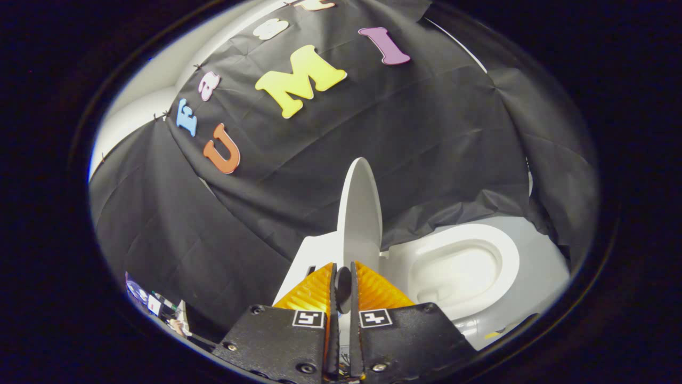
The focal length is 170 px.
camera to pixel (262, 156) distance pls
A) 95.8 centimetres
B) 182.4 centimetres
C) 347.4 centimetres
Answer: A)
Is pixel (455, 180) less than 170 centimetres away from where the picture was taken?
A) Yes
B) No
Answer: A)
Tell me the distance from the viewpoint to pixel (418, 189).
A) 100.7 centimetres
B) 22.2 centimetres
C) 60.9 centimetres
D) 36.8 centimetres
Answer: A)
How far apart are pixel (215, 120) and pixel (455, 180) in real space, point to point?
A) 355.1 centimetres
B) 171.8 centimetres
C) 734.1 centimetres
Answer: B)
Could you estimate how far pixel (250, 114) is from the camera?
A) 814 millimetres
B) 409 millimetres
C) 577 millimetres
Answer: A)
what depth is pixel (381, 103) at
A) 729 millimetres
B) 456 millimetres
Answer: A)
